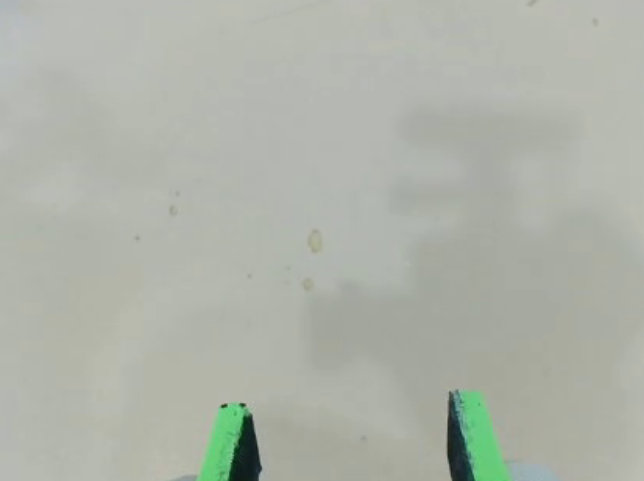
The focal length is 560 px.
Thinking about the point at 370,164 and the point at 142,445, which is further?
the point at 142,445

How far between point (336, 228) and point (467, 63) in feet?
0.349

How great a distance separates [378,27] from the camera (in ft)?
0.883

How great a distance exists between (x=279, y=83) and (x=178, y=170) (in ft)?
0.230

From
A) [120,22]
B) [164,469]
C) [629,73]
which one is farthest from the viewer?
[164,469]

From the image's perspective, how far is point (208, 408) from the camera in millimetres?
305

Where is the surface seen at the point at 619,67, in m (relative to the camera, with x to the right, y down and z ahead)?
(0.151, -0.093, 0.253)

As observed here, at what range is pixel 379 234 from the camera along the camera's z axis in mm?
281

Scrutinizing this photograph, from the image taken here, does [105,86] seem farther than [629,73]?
Yes

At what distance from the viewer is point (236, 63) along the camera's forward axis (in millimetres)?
282

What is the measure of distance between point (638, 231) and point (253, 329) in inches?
8.30

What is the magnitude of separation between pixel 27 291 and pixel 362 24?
248mm

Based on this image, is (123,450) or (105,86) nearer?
(105,86)

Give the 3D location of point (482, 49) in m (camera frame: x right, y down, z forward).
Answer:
(0.079, -0.097, 0.263)

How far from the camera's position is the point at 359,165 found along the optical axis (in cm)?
27.8

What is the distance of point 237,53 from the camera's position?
0.922 feet

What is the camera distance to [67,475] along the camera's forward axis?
327 millimetres

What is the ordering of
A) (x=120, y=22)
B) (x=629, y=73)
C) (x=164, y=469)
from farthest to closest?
(x=164, y=469), (x=120, y=22), (x=629, y=73)

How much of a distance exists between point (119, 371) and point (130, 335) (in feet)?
0.081

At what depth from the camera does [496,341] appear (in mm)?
278

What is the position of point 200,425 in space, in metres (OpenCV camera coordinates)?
(-0.071, 0.106, 0.307)

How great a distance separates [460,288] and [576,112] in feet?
0.356

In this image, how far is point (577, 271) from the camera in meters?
0.268
